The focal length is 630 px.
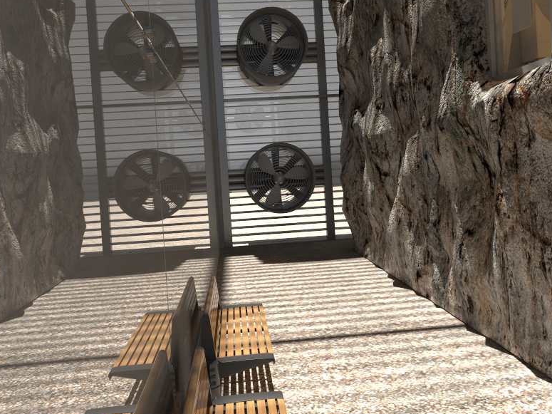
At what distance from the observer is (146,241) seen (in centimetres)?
269

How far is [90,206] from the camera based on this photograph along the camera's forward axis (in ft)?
5.53

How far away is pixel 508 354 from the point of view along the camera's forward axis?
19.2 feet

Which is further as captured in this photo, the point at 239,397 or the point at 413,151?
the point at 413,151

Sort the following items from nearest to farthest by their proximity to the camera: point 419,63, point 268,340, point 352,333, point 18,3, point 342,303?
1. point 18,3
2. point 268,340
3. point 352,333
4. point 419,63
5. point 342,303

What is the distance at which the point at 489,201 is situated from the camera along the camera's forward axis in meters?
6.35

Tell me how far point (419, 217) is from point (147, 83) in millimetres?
6239

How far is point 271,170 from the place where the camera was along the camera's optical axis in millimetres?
14772

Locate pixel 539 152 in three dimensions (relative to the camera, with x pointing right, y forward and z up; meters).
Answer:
(2.10, 4.93, 0.44)

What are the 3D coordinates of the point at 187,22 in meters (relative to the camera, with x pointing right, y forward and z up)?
(-0.94, 6.73, 1.97)

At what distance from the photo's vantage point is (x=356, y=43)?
1157cm

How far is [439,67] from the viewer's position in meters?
7.39

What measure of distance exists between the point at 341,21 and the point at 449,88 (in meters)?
6.61

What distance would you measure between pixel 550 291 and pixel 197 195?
139 inches

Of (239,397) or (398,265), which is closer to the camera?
(239,397)

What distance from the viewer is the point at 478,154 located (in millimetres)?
6310

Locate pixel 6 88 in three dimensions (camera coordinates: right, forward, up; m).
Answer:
(-0.46, 1.10, 0.20)

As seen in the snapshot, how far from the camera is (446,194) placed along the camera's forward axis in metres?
7.56

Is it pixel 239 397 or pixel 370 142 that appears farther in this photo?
pixel 370 142

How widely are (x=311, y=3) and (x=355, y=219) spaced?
6.04m

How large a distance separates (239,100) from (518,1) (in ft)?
33.0

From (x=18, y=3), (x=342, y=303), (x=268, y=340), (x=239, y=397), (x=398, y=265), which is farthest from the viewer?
(x=398, y=265)

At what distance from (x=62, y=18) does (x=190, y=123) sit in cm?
471
